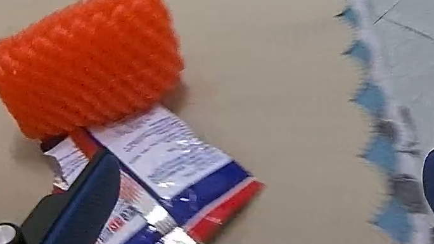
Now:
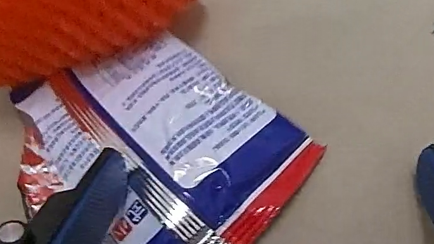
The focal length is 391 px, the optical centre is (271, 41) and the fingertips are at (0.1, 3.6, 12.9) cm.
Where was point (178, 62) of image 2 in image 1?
[165, 123]
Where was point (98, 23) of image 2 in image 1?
[109, 95]
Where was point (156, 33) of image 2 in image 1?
[150, 104]
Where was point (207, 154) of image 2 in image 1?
[180, 179]
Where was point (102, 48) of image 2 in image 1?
[111, 113]
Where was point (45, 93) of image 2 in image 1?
[67, 143]
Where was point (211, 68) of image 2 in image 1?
[188, 128]
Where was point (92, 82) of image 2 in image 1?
[102, 136]
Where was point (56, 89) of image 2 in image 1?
[76, 140]
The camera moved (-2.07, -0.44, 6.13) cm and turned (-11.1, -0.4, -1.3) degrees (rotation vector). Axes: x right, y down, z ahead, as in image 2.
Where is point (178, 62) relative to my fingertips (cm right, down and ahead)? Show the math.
In image 1: (165, 123)
Lens distortion: too large to triangulate
Depth ≈ 14.1 cm
Right of the camera = (x - centre x) · depth / focal length = (178 - 271) · 14.1 / 391 = -3.4 cm
Down from the camera = (y - centre y) · depth / focal length = (62 - 41) · 14.1 / 391 = 0.8 cm
Offset = (right, down, depth) - fingertips = (-3.4, 0.8, 14.1) - (0.1, 3.6, 12.9) = (-3.5, -2.8, 1.2) cm
Between the fingers? no
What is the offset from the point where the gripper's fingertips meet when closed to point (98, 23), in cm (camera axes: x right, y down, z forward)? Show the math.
In image 1: (109, 95)
Lens distortion: too large to triangulate
Depth ≈ 13.5 cm
Right of the camera ≈ -6.4 cm
Down from the camera ≈ -0.7 cm
Offset = (right, down, depth) - fingertips = (-6.4, -0.7, 13.5) - (0.1, 3.6, 12.9) = (-6.5, -4.3, 0.6) cm
Between the fingers? no
